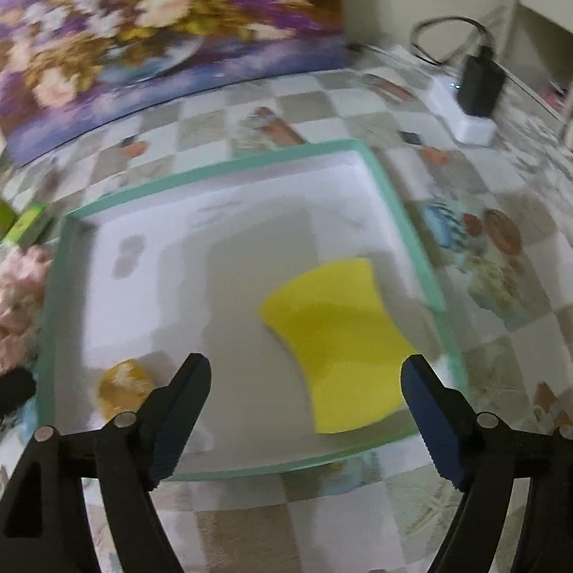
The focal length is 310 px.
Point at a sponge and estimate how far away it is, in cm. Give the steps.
Location: (340, 342)
Edges: (300, 366), (392, 323)
Apparent size = sqrt((392 - 300)^2 + (366 - 323)^2) = 102 px
Actual size ≈ 6.2 cm
Distance = focal length * actual size / apparent size = 310 * 6.2 / 102 = 18.8 cm
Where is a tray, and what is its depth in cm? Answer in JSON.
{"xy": [423, 262], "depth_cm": 19.5}
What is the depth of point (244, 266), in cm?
23.1
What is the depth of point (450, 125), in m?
0.308
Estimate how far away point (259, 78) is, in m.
0.379
